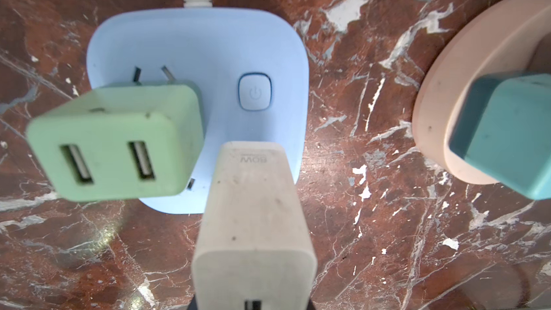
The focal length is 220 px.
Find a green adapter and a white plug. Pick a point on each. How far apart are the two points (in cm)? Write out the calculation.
Green adapter: at (116, 145), depth ≈ 6.8 cm
White plug: at (258, 278), depth ≈ 5.8 cm
Offset across the image ≈ 5.5 cm
Depth offset = 6.8 - 5.8 = 1.0 cm
Total distance = sqrt(offset across the image^2 + depth offset^2) = sqrt(5.5^2 + 1.0^2) = 5.6 cm
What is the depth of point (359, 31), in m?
0.123
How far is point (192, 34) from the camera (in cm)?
9.2
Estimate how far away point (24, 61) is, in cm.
11.4
